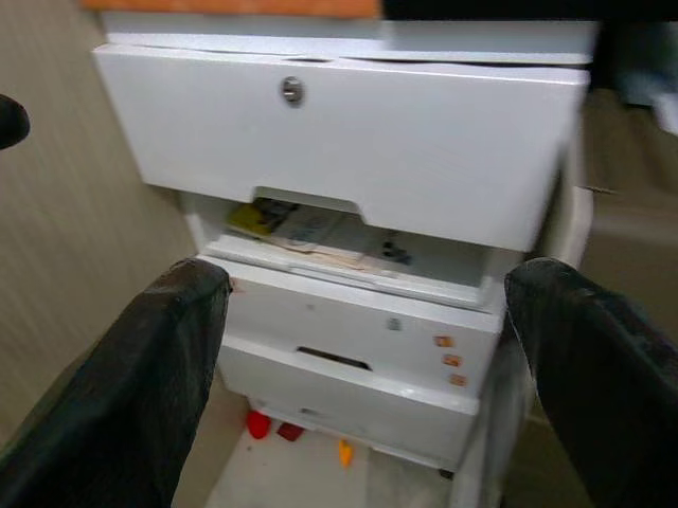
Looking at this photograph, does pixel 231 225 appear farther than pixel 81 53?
Yes

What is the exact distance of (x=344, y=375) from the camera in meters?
0.599

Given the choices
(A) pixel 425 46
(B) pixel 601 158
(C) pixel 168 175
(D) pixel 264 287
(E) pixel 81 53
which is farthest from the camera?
(D) pixel 264 287

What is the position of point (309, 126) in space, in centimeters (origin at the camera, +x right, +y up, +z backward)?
(-2.3, 10.2, -35.6)

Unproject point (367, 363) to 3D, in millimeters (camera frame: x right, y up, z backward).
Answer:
(38, -151, -576)

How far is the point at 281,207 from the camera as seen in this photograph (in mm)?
616

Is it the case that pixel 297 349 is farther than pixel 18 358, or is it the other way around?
pixel 297 349

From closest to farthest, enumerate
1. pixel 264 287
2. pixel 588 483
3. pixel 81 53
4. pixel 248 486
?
1. pixel 588 483
2. pixel 81 53
3. pixel 264 287
4. pixel 248 486

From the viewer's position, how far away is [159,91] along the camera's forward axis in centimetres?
38.7

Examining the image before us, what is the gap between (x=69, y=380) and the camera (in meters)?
0.059

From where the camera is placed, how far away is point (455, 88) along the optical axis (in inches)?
11.79

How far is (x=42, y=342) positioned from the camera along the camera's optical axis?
1.299 feet

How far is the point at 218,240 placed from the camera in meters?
0.577

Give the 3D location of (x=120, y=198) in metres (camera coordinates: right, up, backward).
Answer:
(-0.224, 0.053, -0.443)

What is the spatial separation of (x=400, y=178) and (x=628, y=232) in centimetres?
17.8

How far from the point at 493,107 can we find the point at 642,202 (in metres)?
0.118

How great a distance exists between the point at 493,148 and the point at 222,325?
0.896 ft

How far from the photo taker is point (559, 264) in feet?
0.297

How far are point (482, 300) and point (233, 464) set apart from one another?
0.607 metres

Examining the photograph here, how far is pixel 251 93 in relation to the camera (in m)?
0.356

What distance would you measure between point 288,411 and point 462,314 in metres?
0.413

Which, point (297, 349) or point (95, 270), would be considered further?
point (297, 349)

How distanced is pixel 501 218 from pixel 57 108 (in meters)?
0.381
